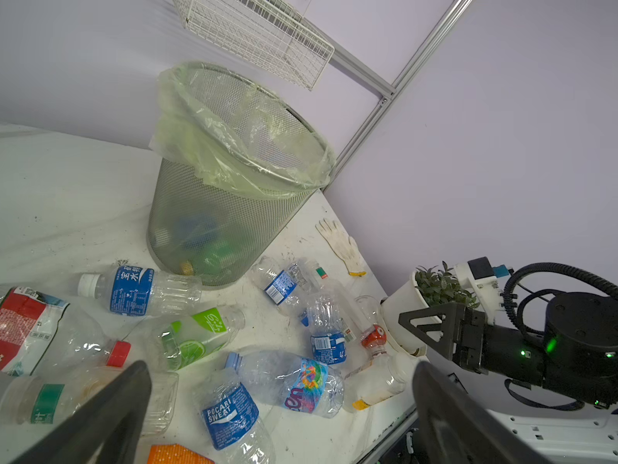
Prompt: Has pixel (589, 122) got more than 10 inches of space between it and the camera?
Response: Yep

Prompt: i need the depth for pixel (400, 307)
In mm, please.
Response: 690 millimetres

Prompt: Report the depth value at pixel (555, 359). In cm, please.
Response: 30.5 centimetres

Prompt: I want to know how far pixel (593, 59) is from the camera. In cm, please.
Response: 60.8 centimetres

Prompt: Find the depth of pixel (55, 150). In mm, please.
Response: 452 millimetres

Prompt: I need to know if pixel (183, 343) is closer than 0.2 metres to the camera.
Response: Nope

